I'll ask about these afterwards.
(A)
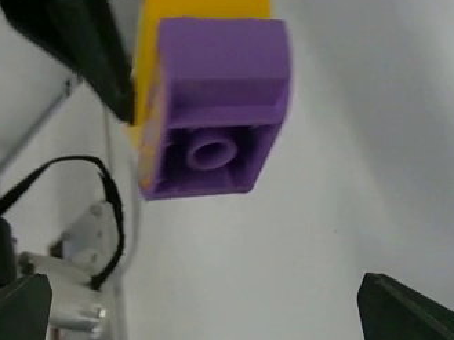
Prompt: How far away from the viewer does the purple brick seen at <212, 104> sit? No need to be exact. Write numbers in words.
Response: Thirteen centimetres

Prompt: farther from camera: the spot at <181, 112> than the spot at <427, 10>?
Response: No

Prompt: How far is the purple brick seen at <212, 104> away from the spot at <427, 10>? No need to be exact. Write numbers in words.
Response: Twenty-eight centimetres

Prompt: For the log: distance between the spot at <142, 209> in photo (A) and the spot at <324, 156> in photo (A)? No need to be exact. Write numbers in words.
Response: Twenty-one centimetres

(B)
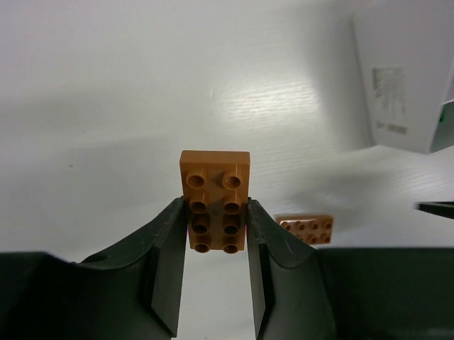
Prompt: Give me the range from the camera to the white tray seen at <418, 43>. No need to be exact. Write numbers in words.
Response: Twenty-two centimetres

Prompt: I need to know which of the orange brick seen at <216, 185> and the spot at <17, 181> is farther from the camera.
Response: The spot at <17, 181>

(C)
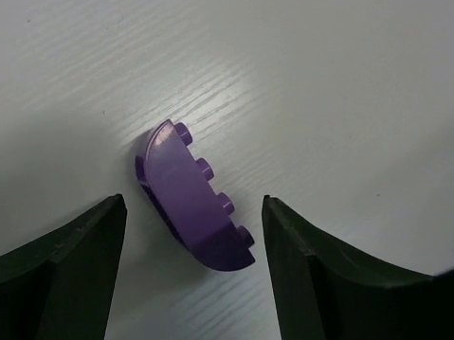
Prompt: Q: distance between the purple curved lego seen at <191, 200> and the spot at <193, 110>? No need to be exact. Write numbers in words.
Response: Five centimetres

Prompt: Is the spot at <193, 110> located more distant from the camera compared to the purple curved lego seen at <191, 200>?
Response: Yes

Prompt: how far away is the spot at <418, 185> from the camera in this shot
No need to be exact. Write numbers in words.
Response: Twenty-one centimetres

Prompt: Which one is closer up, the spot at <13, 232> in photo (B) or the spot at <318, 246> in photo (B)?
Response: The spot at <13, 232> in photo (B)

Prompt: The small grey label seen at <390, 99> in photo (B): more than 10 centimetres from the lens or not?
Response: Yes

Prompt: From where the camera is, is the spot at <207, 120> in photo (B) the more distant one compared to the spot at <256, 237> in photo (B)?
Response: Yes

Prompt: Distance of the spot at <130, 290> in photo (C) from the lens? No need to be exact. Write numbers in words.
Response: Fifteen centimetres

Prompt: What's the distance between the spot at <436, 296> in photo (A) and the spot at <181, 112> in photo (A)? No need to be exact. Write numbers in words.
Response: Twenty-two centimetres

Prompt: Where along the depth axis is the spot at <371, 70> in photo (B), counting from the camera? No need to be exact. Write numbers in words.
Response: Twenty-eight centimetres

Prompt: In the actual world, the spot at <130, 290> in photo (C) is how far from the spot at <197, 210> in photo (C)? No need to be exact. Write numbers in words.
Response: Five centimetres

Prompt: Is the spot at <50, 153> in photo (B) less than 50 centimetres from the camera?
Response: Yes

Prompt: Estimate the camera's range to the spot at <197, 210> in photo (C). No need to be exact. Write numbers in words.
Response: Fourteen centimetres

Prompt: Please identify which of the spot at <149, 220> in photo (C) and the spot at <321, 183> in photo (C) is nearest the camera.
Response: The spot at <149, 220> in photo (C)

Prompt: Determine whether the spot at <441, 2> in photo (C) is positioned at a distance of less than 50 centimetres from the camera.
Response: Yes

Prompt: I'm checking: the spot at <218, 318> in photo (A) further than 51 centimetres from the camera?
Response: No

